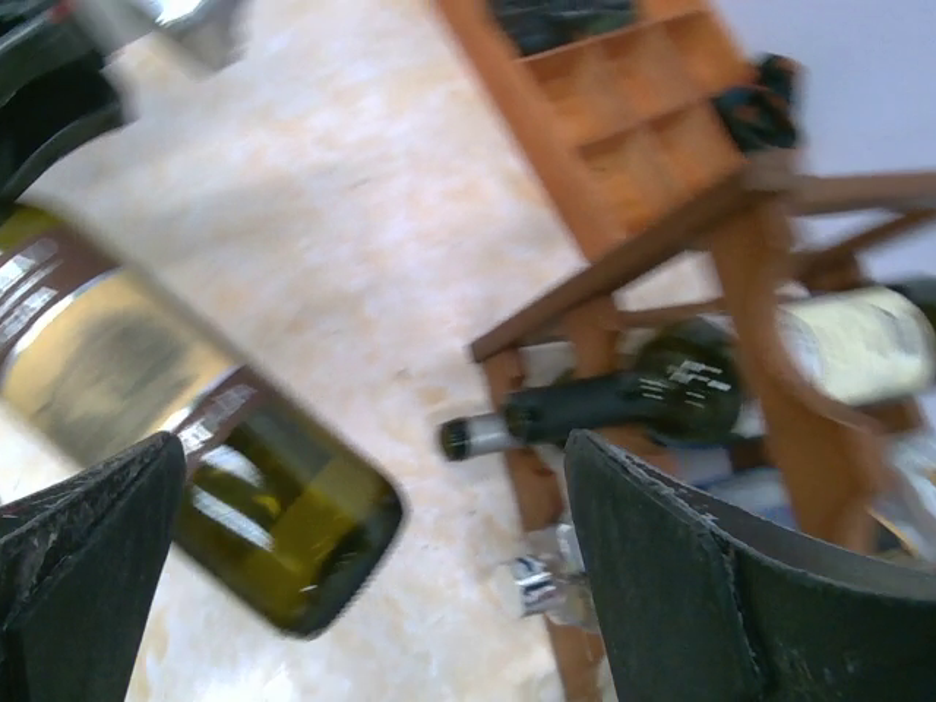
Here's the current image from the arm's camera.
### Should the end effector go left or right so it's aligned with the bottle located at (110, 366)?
left

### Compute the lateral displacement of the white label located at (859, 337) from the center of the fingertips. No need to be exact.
right: 25 cm

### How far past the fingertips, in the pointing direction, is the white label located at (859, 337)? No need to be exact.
14 cm

